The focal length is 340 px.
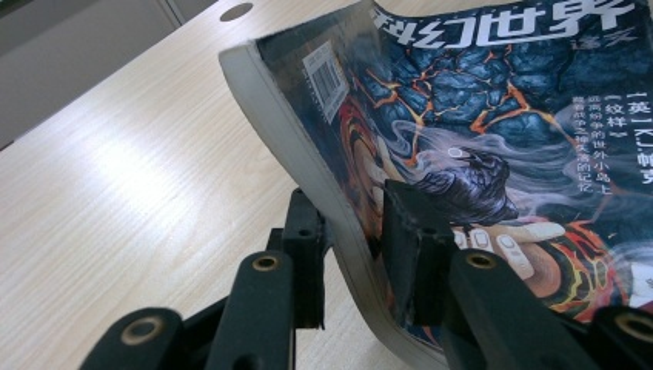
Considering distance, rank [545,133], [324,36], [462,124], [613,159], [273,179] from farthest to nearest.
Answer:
[273,179], [462,124], [545,133], [613,159], [324,36]

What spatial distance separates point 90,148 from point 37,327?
0.605 ft

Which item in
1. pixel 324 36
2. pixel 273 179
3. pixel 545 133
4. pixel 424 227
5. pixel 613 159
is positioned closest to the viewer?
pixel 424 227

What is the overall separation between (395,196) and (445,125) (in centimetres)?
11.6

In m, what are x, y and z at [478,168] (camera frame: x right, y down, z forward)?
(0.076, -0.008, 0.166)

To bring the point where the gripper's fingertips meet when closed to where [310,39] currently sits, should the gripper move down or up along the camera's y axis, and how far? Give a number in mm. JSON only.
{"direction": "up", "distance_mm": 50}

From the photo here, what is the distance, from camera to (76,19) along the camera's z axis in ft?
4.441

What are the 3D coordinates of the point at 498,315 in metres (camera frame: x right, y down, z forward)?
(0.027, 0.021, 0.053)

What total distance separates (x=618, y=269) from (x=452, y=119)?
0.111 m

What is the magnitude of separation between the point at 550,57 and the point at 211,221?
223 mm

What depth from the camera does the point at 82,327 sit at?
0.188 metres

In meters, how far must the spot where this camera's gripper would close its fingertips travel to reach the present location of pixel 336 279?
0.061

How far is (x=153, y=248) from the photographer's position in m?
0.210

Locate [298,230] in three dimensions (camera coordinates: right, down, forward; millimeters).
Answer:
(-6, 10, 76)

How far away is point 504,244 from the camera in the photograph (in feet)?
0.407

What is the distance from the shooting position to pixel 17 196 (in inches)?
12.10

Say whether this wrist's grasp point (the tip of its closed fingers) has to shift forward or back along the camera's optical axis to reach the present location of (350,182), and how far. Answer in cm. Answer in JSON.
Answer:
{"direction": "back", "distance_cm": 2.1}

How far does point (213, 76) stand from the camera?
34.2 cm

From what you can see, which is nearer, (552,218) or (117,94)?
(552,218)

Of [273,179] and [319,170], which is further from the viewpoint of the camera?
[273,179]

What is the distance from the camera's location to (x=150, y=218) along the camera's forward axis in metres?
0.230

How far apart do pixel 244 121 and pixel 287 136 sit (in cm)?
20.8

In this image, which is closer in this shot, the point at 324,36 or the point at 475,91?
the point at 324,36

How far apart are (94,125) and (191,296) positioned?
0.278m

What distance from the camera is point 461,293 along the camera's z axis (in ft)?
0.201

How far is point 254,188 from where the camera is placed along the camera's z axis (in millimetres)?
217

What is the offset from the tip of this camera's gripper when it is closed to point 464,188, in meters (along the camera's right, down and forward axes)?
(0.057, -0.006, 0.048)
